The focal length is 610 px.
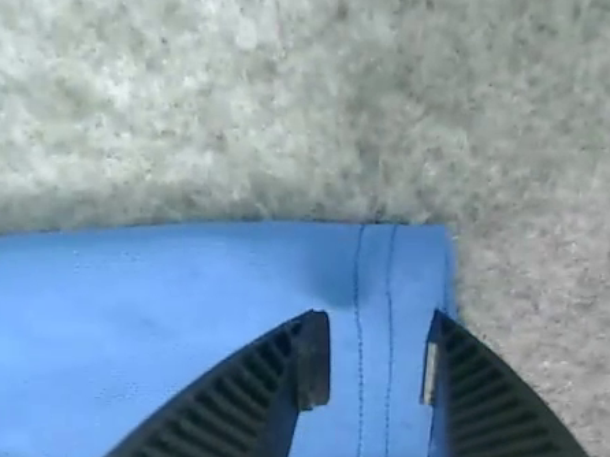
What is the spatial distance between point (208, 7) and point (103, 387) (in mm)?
91

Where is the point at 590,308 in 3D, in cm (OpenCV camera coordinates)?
(6.8, 1.9, 14.2)

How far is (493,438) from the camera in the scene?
0.09 meters

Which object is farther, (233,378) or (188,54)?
(188,54)

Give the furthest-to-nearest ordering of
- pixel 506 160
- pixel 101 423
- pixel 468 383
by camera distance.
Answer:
pixel 101 423 > pixel 506 160 > pixel 468 383

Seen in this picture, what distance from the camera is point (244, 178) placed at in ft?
0.46

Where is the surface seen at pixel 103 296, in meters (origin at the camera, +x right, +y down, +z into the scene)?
(-0.045, 0.015, 0.144)

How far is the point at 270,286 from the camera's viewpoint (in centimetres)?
13.9

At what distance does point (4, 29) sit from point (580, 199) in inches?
4.95

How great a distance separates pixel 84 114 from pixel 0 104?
1.8cm

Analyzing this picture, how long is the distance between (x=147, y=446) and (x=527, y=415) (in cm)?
5.8

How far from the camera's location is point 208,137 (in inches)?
5.37

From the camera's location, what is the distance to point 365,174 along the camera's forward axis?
0.14 metres

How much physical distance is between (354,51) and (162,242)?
2.32 inches

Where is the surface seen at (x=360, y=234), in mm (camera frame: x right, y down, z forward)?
(12, 1, 137)

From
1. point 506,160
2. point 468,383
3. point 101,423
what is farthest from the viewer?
point 101,423

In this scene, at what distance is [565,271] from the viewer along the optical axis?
139 mm

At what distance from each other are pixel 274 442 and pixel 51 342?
0.07m

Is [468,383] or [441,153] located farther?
[441,153]

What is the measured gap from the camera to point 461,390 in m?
0.10

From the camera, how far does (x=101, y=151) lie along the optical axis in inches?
5.56

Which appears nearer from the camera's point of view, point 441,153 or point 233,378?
point 233,378

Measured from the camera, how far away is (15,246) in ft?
0.48
